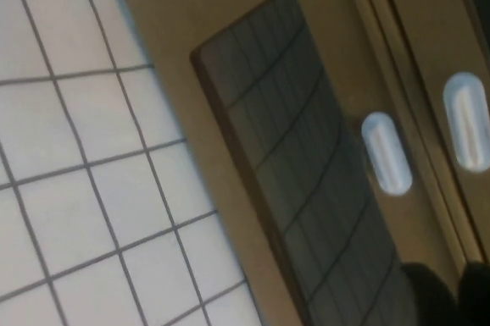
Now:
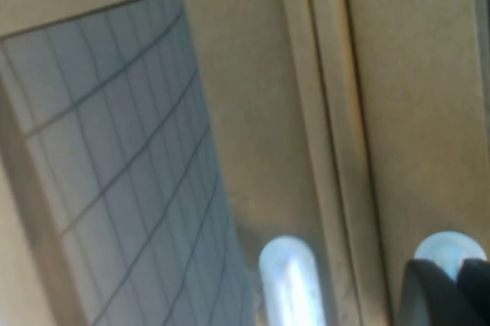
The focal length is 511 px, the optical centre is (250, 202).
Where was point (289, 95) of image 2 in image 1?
[357, 33]
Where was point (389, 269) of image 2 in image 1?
[434, 118]
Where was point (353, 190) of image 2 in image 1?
[403, 76]
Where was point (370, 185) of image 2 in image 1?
[411, 70]
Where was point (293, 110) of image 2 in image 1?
[361, 41]
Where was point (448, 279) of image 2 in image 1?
on the gripper
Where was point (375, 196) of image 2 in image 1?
[416, 76]
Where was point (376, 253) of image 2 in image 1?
[425, 110]
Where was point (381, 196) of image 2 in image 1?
[419, 75]
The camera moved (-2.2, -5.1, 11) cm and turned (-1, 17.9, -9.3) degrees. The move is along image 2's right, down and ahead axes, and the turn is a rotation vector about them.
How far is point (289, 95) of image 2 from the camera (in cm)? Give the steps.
In image 1: (357, 33)
Lens distortion: small
Without the rotation = (357, 33) rotated by (1, -17.9, 9.3) degrees = (223, 34)
Parallax in x = 223 - 289 = -66 px
Pixels from centre = 223 - 250 = -27 px
Depth = (focal length * move right - pixels from centre * move ahead) / parallax = (511 * (-2.2) - (-27) * 11) / (-66) = (-1124.2 - (-297)) / (-66) = -827.2 / (-66) = 12.5 cm
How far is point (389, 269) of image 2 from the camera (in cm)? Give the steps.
In image 1: (434, 118)
Lens distortion: small
Without the rotation = (434, 118) rotated by (1, -17.9, 9.3) degrees = (279, 131)
Parallax in y = 131 - 269 = -138 px
Pixels from centre = 131 - 202 = -71 px
Depth = (focal length * move down - pixels from centre * move ahead) / parallax = (511 * (-5.1) - (-71) * 11) / (-138) = (-2606.1 - (-781)) / (-138) = -1825.1 / (-138) = 13.2 cm
